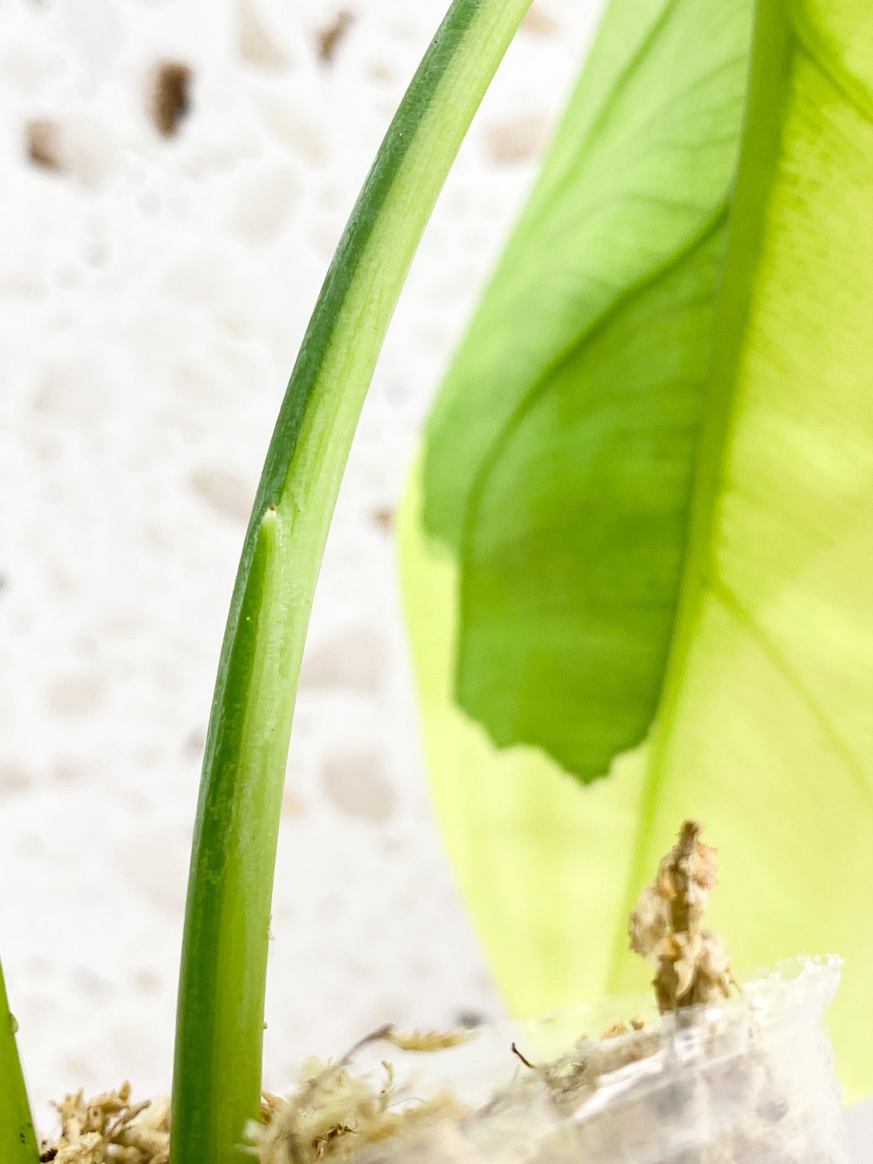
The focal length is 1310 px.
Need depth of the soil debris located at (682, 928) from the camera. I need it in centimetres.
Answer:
13.9 cm
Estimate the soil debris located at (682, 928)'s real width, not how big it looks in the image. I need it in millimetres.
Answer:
9 mm
